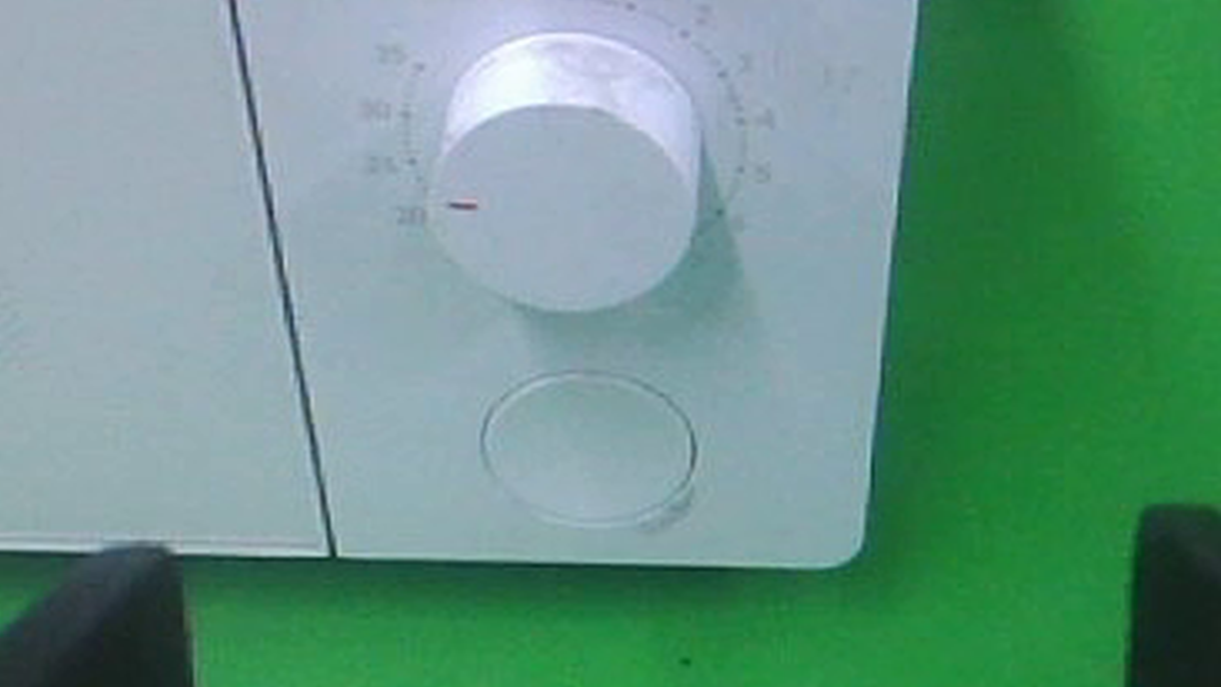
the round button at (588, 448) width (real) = 3.5 centimetres.
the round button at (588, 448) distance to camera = 27.6 centimetres.
